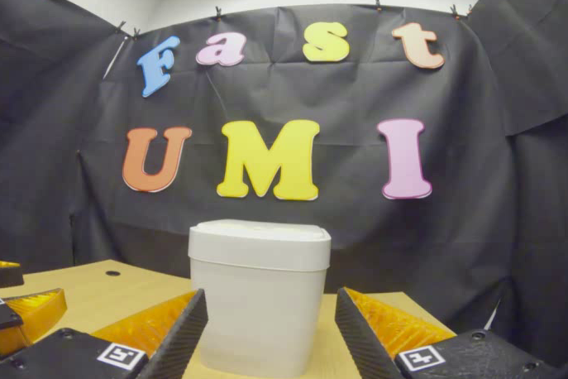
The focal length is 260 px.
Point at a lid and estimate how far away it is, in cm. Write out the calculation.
Location: (283, 247)
Edge pixels: (189, 240), (330, 250)
Apparent size = sqrt((330 - 189)**2 + (250 - 240)**2) = 141 px
Actual size ~ 19.2 cm
Depth = focal length * actual size / apparent size = 260 * 19.2 / 141 = 35.4 cm
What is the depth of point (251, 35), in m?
1.06
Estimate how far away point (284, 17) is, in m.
1.06
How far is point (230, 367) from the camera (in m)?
0.32
